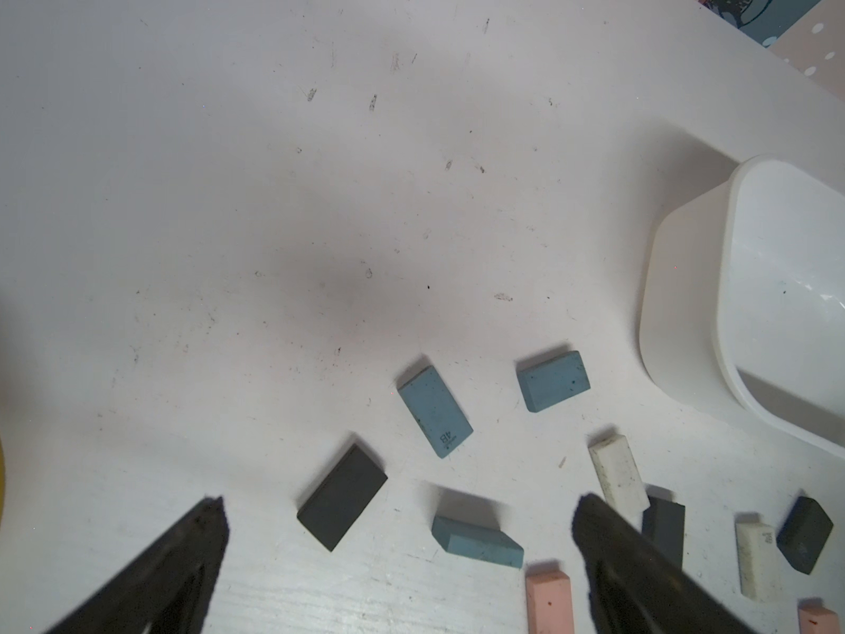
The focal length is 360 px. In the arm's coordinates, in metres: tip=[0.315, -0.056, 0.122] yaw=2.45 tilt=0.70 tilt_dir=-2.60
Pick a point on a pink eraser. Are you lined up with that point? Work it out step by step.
Pink eraser: pixel (551, 604)
Going straight down, the gripper lands at: (343, 442)
Offset right in the image ≈ 0.120 m
Offset up in the image ≈ -0.089 m
Image right, in the arm's axes = (cos(yaw), sin(yaw)) = (cos(2.45), sin(2.45)) = (-0.770, 0.638)
Image up, in the arm's axes = (-sin(yaw), cos(yaw)) = (-0.638, -0.770)
Move = offset right × image right + offset up × image up = 0.120 × (-0.770, 0.638) + (-0.089) × (-0.638, -0.770) = (-0.036, 0.145) m
New position = tip + move = (0.315, -0.056) + (-0.036, 0.145) = (0.279, 0.089) m
Length of the move = √((-0.036)² + 0.145²) = 0.149 m
Lined up (within 0.02 m)? 0.149 ≥ 0.02, so no
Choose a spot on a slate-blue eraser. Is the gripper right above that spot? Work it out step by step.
Slate-blue eraser: pixel (466, 540)
Going straight down, the gripper lands at: (343, 442)
Offset right in the image ≈ 0.063 m
Offset up in the image ≈ -0.046 m
Image right, in the arm's axes = (cos(yaw), sin(yaw)) = (cos(2.45), sin(2.45)) = (-0.770, 0.638)
Image up, in the arm's axes = (-sin(yaw), cos(yaw)) = (-0.638, -0.770)
Move = offset right × image right + offset up × image up = 0.063 × (-0.770, 0.638) + (-0.046) × (-0.638, -0.770) = (-0.019, 0.076) m
New position = tip + move = (0.315, -0.056) + (-0.019, 0.076) = (0.296, 0.020) m
Length of the move = √((-0.019)² + 0.076²) = 0.078 m
Lined up (within 0.02 m)? 0.078 ≥ 0.02, so no
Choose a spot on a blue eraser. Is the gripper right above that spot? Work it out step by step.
Blue eraser: pixel (431, 403)
Going straight down, the gripper lands at: (343, 442)
Offset right in the image ≈ 0.049 m
Offset up in the image ≈ 0.020 m
Image right, in the arm's axes = (cos(yaw), sin(yaw)) = (cos(2.45), sin(2.45)) = (-0.770, 0.638)
Image up, in the arm's axes = (-sin(yaw), cos(yaw)) = (-0.638, -0.770)
Move = offset right × image right + offset up × image up = 0.049 × (-0.770, 0.638) + 0.020 × (-0.638, -0.770) = (-0.050, 0.016) m
New position = tip + move = (0.315, -0.056) + (-0.050, 0.016) = (0.265, -0.040) m
Length of the move = √((-0.050)² + 0.016²) = 0.052 m
Lined up (within 0.02 m)? 0.052 ≥ 0.02, so no
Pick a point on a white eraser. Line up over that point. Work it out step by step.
White eraser: pixel (617, 474)
Going straight down, the gripper lands at: (343, 442)
Offset right in the image ≈ 0.174 m
Offset up in the image ≈ -0.025 m
Image right, in the arm's axes = (cos(yaw), sin(yaw)) = (cos(2.45), sin(2.45)) = (-0.770, 0.638)
Image up, in the arm's axes = (-sin(yaw), cos(yaw)) = (-0.638, -0.770)
Move = offset right × image right + offset up × image up = 0.174 × (-0.770, 0.638) + (-0.025) × (-0.638, -0.770) = (-0.118, 0.130) m
New position = tip + move = (0.315, -0.056) + (-0.118, 0.130) = (0.197, 0.074) m
Length of the move = √((-0.118)² + 0.130²) = 0.176 m
Lined up before moving (within 0.02 m)? 0.176 ≥ 0.02, so no
